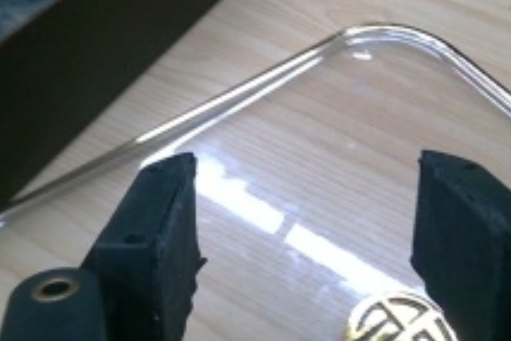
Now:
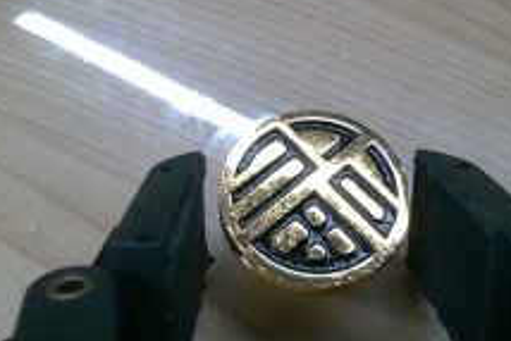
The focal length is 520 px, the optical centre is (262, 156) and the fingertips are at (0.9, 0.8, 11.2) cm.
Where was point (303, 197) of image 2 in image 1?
out of view
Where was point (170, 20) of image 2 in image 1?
[286, 199]
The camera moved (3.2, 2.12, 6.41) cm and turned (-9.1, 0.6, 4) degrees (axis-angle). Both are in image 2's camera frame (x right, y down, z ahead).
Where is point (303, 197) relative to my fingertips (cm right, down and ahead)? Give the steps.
Same point in image 1: out of view, so can't triangulate
Depth ~ 8.9 cm
Right of the camera = (x - centre x) * depth / focal length = (303 - 262) * 8.9 / 520 = 0.7 cm
Down from the camera = (y - centre y) * depth / focal length = (197 - 156) * 8.9 / 520 = 0.7 cm
From the fingertips = (right, down, depth) - fingertips = (0.7, 0.7, 8.9) - (0.9, 0.8, 11.2) = (-0.2, -0.1, -2.3) cm
Is that point where the fingertips would close? yes
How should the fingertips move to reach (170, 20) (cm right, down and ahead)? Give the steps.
Same point in image 1: (286, 199)
Lens distortion: small
Corrected for the turn = (286, 199) rotated by (9.1, -0.6, -4) degrees = (281, 115)
Shift in x = 281 - 170 = 111 px
Pixels from centre = 281 - 262 = 19 px
Depth = (focal length * move right - pixels from centre * move ahead) / shift = (520 * 3.2 - 19 * 6.41) / 111 = (1664 - 121.79) / 111 = 1542.21 / 111 = 13.9 cm
Right of the camera = (x - centre x) * depth / focal length = (170 - 262) * 13.9 / 520 = -2.5 cm
Down from the camera = (y - centre y) * depth / focal length = (20 - 156) * 13.9 / 520 = -3.6 cm
From the fingertips = (right, down, depth) - fingertips = (-2.5, -3.6, 13.9) - (0.9, 0.8, 11.2) = (-3.4, -4.4, 2.7) cm
Is that point where the fingertips would close? no
